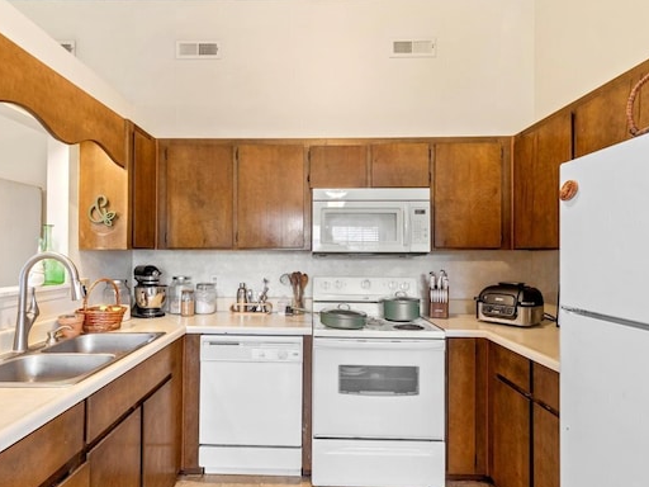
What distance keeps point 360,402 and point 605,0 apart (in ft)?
9.06

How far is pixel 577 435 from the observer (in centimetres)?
123

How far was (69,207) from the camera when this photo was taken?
2265 mm

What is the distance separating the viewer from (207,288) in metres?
2.75

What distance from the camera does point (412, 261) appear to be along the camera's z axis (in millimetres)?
3024

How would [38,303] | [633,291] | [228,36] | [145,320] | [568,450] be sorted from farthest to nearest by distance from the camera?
1. [228,36]
2. [145,320]
3. [38,303]
4. [568,450]
5. [633,291]

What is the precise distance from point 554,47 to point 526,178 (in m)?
1.06

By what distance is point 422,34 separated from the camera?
120 inches

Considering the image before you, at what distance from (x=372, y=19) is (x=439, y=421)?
2.90 metres

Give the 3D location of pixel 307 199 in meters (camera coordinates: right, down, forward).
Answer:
(-0.13, -0.31, 2.72)

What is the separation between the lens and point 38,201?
8.16 feet

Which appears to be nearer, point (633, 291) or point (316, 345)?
point (633, 291)

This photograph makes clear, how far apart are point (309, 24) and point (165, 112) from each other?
1325 millimetres

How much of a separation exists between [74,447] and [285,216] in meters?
1.85

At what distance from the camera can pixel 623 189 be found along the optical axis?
1067 mm

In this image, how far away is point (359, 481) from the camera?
224 cm

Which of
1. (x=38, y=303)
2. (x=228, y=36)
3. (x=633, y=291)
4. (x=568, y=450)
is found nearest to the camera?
(x=633, y=291)

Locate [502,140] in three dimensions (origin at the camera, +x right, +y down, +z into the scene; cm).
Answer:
(123, -72, 277)

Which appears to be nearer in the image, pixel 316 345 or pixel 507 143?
pixel 316 345

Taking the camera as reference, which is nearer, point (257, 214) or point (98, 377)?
point (98, 377)

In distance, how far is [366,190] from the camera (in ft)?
8.62

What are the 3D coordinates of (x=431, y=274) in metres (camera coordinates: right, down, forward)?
(0.80, 0.23, 2.94)

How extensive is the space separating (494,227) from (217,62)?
2432 millimetres
